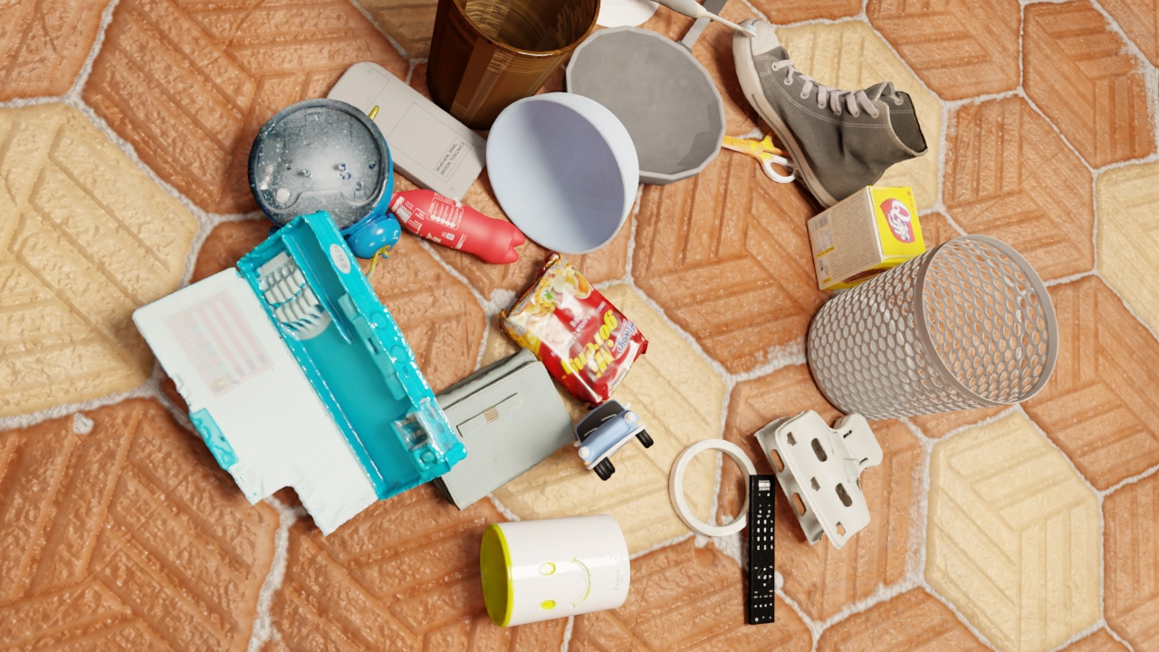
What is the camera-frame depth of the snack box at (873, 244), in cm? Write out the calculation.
Edge pixels: (813, 260), (917, 210)
True size across the view ≈ 12.2 cm
Size in pixels = √((917 - 813)² + (260 - 210)²) = 115 px
Focal length ≈ 830 px
Distance = focal length · true size / size in pixels = 830 · 12.2 / 115 = 88.1 cm
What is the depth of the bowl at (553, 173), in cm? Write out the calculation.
Edge pixels: (562, 92), (562, 253)
True size across the view ≈ 14.9 cm
Size in pixels = 253 - 92 = 161 px
Distance = focal length · true size / size in pixels = 830 · 14.9 / 161 = 76.8 cm
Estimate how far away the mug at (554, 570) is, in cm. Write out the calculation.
Edge pixels: (480, 570), (630, 570)
True size across the view ≈ 12.5 cm
Size in pixels = 630 - 480 = 150 px
Distance = focal length · true size / size in pixels = 830 · 12.5 / 150 = 69.2 cm
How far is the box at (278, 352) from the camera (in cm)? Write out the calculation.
Edge pixels: (246, 253), (388, 498)
True size across the view ≈ 22.5 cm
Size in pixels = √((388 - 246)² + (498 - 253)²) = 283 px
Distance = focal length · true size / size in pixels = 830 · 22.5 / 283 = 66.0 cm
